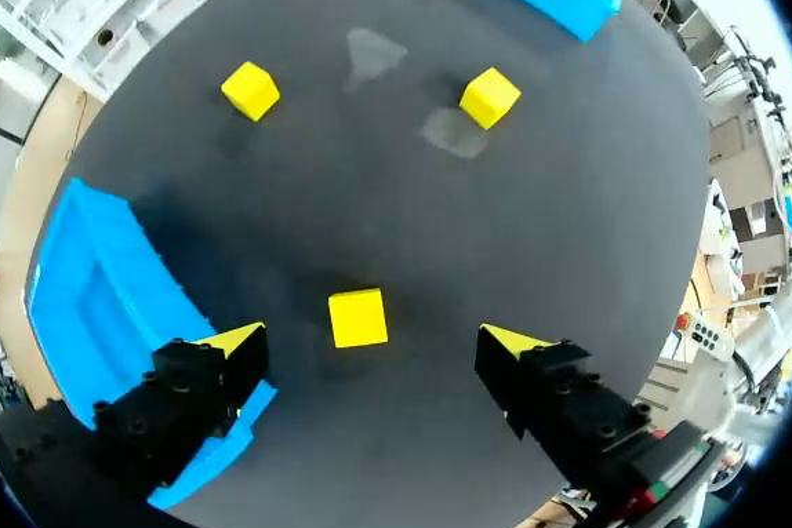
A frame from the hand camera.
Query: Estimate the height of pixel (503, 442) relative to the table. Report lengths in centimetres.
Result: about 0.0 cm
